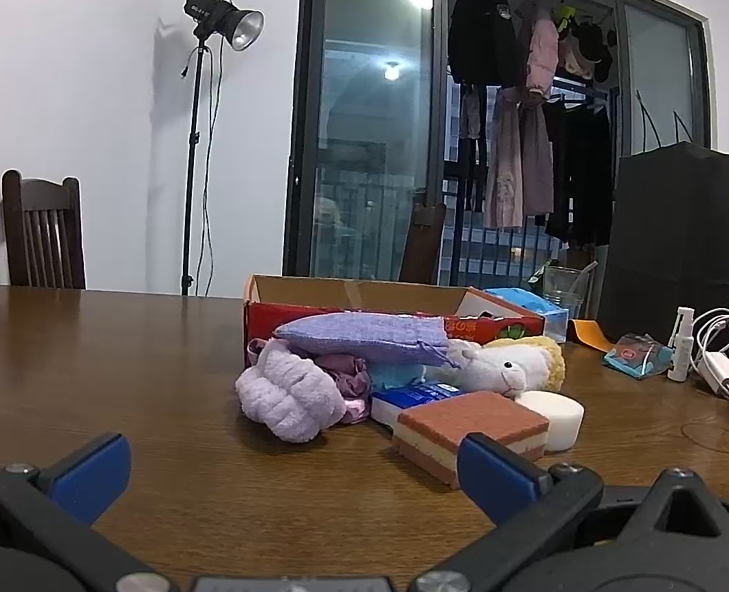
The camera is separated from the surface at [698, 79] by 2364mm.
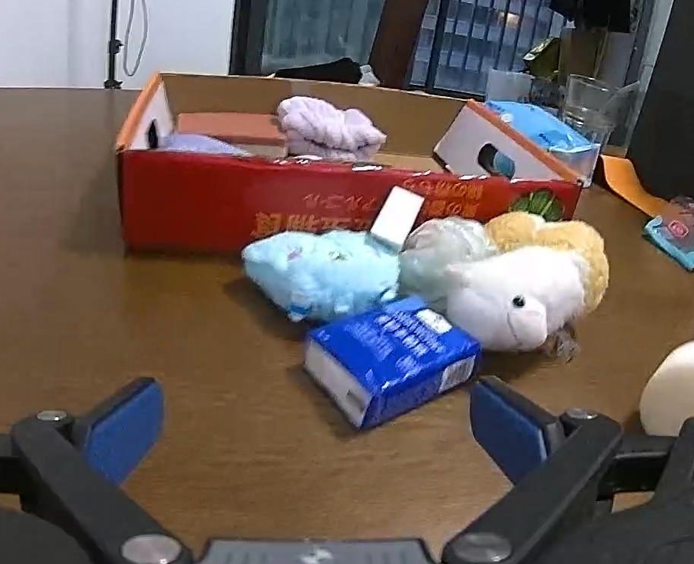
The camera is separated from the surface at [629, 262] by 463mm.
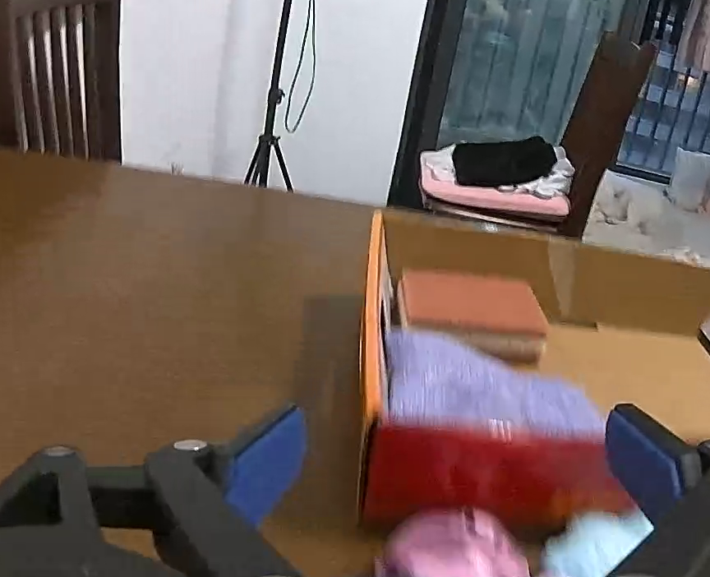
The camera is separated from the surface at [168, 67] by 1415mm.
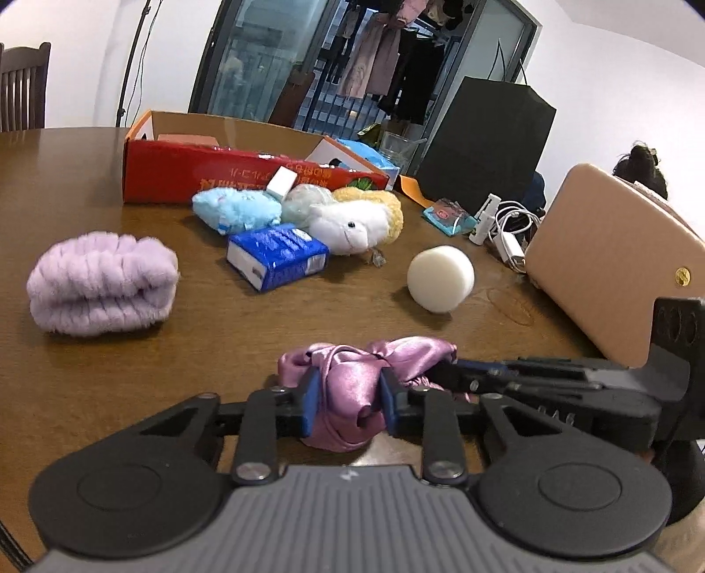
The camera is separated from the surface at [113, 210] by 268mm.
